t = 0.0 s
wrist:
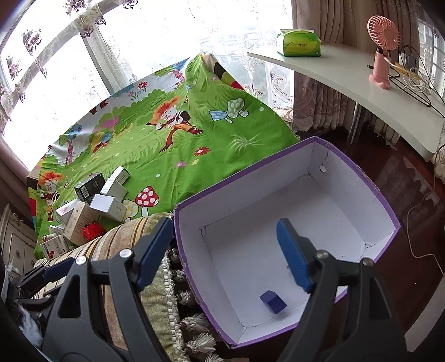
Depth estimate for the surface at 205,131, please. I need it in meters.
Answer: approx. 0.406 m
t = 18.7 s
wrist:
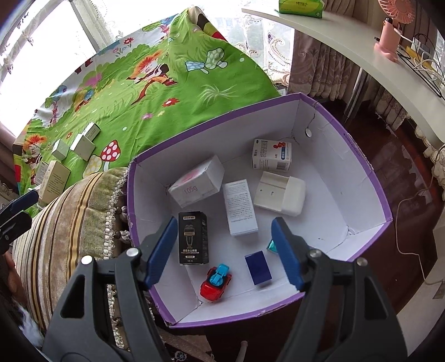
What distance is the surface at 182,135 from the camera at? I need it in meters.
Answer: approx. 0.240 m
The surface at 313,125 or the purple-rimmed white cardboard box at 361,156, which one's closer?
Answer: the purple-rimmed white cardboard box at 361,156
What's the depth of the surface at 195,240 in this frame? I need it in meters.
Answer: approx. 0.238 m
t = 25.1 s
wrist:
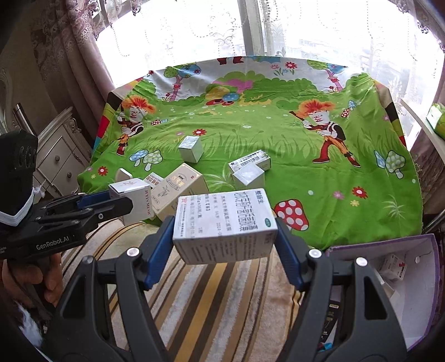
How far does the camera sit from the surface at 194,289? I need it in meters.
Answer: approx. 0.130 m
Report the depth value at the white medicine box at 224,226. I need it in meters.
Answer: approx. 0.101 m
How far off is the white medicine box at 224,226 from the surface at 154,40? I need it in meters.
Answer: approx. 0.825 m
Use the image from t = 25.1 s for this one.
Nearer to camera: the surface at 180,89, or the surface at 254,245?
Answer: the surface at 254,245
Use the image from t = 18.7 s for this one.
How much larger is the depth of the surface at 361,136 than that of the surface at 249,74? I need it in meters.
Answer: approx. 0.655 m
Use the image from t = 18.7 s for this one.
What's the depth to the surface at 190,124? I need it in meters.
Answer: approx. 0.251 m
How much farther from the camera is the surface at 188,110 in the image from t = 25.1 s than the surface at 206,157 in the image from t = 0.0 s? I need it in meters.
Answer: 0.217 m
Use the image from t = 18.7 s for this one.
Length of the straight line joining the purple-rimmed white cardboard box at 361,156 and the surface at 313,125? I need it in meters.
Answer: approx. 0.110 m
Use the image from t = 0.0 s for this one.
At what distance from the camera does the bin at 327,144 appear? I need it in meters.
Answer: approx. 0.279 m
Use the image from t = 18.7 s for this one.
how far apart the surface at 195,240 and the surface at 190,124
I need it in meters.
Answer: approx. 0.174 m
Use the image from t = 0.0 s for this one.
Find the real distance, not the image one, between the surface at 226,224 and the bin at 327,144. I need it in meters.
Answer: approx. 0.261 m
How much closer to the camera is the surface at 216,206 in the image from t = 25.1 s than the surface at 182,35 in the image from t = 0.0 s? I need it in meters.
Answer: 0.422 m
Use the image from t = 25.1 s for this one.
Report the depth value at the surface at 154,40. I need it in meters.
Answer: approx. 0.541 m
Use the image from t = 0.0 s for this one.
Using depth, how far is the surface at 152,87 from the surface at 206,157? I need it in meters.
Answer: approx. 0.487 m
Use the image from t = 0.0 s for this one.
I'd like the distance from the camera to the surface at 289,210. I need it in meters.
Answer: approx. 0.336 m
